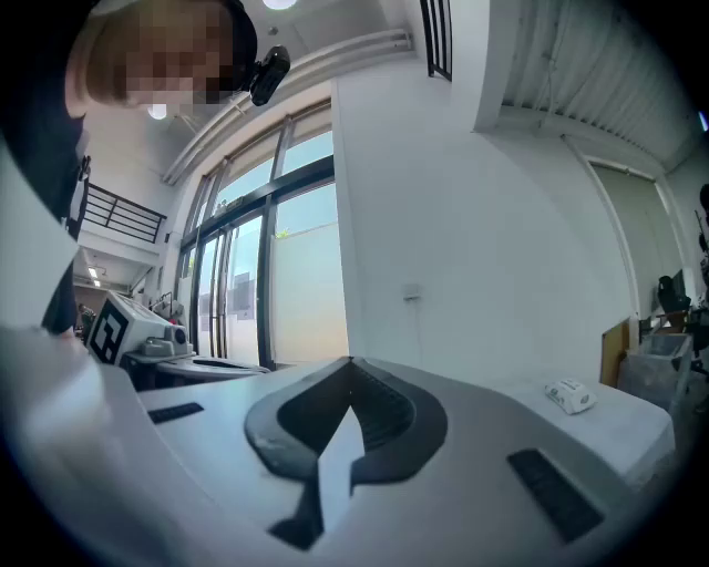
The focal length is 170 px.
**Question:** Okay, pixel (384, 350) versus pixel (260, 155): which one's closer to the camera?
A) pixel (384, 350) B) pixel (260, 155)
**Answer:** A

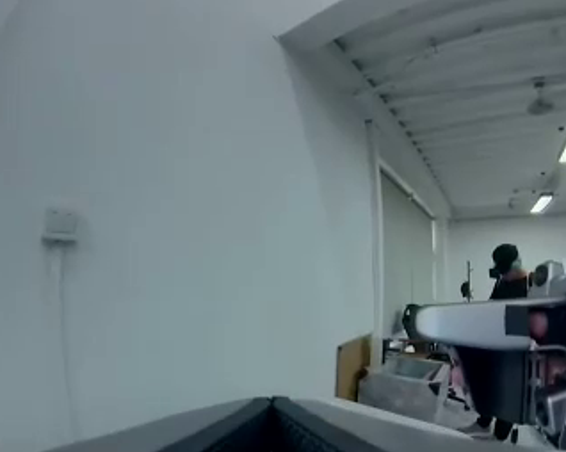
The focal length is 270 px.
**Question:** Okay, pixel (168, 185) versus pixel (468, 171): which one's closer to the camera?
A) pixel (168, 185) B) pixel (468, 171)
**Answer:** A

